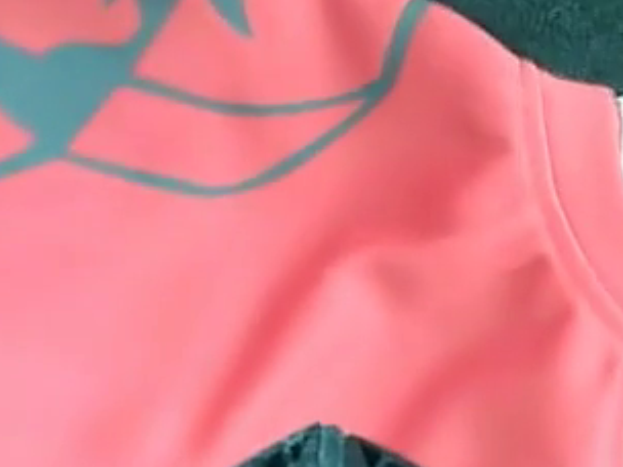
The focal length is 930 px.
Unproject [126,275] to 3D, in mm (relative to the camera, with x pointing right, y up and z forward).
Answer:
(-43, -10, 222)

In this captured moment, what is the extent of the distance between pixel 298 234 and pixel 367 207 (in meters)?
0.018

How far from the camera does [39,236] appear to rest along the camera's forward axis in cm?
22.3

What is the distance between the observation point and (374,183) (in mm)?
225

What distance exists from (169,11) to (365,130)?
54 millimetres

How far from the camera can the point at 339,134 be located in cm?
22.7

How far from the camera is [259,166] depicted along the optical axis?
22.6 cm

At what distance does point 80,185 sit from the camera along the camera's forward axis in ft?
0.741

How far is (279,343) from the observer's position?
8.51 inches

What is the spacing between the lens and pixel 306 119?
227 mm

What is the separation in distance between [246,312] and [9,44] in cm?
8.4

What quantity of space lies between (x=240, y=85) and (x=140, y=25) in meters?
0.027

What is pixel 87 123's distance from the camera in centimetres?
22.7

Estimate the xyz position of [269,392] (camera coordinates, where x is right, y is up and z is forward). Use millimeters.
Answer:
(-10, -37, 213)

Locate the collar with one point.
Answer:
(613, 281)
